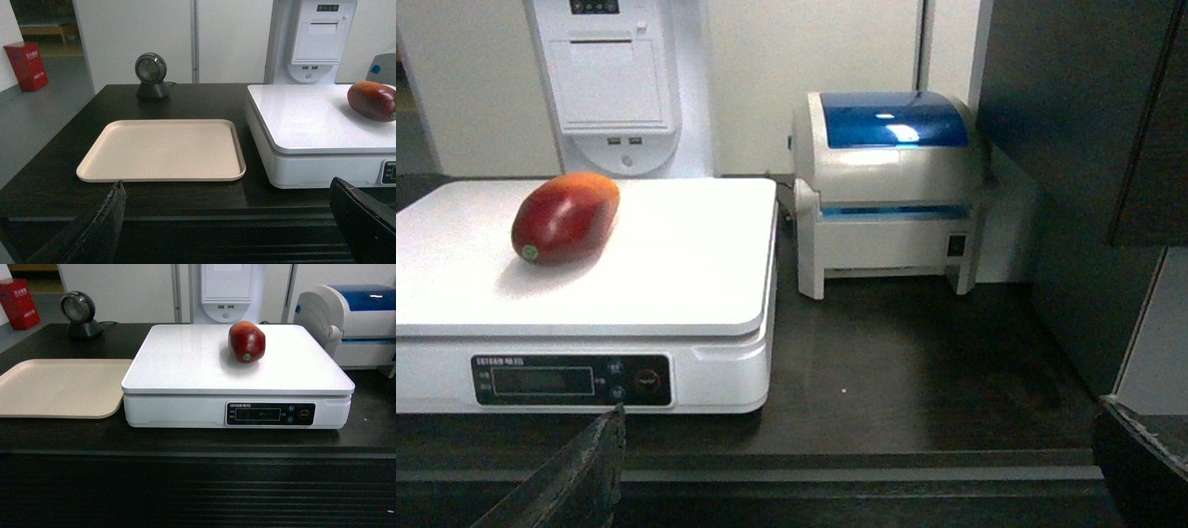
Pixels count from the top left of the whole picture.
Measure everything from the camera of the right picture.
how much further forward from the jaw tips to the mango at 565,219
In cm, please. 29.2 cm or so.
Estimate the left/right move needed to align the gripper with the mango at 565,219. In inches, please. 6.9 in left, more or less.
